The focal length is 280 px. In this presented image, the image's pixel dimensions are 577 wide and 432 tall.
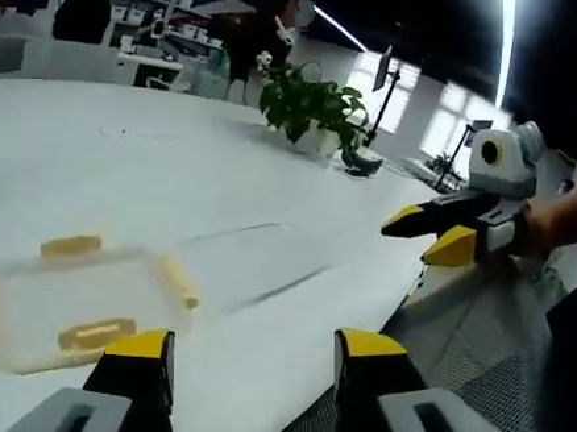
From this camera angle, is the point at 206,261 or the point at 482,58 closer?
the point at 206,261

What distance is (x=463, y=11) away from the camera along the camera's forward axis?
2.560m

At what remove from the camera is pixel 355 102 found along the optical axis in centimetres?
88.7

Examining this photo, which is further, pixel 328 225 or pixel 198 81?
pixel 198 81

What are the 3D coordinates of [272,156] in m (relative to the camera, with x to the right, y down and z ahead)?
(-0.046, -0.168, 0.769)

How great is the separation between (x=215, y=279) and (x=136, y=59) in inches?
125.50

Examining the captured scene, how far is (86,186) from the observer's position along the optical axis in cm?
30.5

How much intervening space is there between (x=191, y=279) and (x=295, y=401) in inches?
6.10

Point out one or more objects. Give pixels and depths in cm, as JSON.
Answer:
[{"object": "box", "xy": [79, 308], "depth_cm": 17.2}, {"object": "plant", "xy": [310, 108], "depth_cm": 81.1}]

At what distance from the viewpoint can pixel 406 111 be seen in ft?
17.281

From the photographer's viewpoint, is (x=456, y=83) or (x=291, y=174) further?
(x=456, y=83)

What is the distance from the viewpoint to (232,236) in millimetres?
363

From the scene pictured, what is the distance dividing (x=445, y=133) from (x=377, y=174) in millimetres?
4914

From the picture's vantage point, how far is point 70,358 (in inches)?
5.25

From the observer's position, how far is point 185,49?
463.9cm

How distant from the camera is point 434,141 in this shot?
506.6 centimetres

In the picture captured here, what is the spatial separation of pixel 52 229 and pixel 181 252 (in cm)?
15.2

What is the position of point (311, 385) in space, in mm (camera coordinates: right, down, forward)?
(23, 149, 213)
